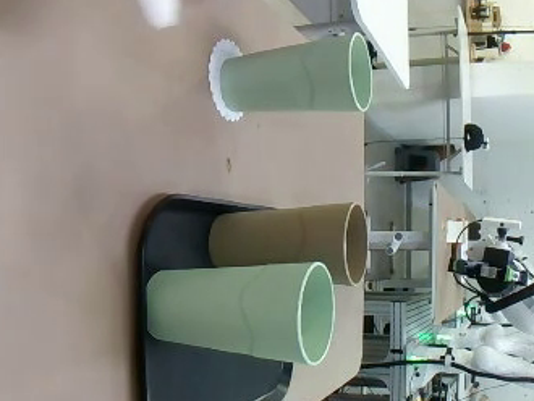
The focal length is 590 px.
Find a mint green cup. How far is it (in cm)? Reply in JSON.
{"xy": [271, 312], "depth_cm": 43.8}
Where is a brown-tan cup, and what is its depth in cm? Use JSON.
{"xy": [314, 233], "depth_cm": 56.5}
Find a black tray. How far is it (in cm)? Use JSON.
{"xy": [199, 393], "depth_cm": 60.6}
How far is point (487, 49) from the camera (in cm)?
394.6
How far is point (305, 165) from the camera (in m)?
0.839
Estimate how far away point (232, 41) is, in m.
0.604
